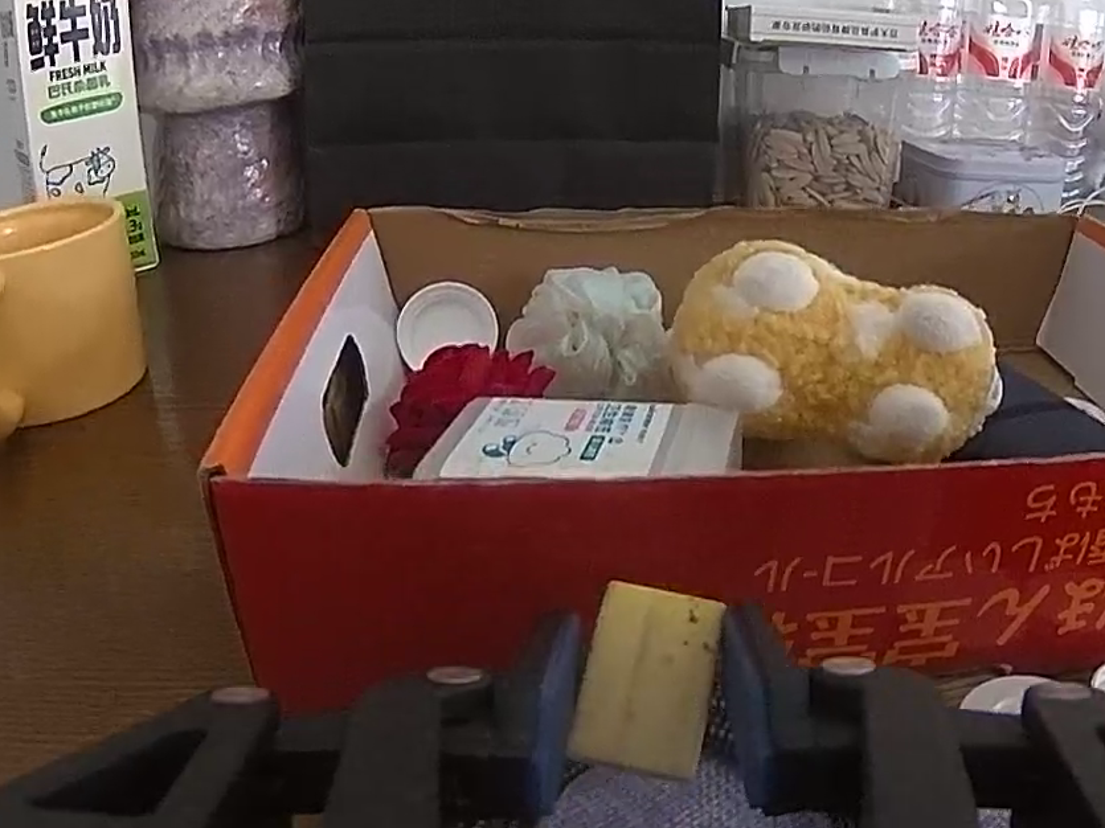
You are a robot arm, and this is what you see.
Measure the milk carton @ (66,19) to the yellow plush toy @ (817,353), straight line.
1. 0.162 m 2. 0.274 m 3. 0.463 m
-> 3
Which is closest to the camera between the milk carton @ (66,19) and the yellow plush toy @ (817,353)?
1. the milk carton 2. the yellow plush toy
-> 2
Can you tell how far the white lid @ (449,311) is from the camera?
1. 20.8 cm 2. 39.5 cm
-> 2
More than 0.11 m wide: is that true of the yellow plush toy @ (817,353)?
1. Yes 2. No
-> 2
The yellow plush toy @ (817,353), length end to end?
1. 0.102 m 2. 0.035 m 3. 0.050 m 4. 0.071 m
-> 1
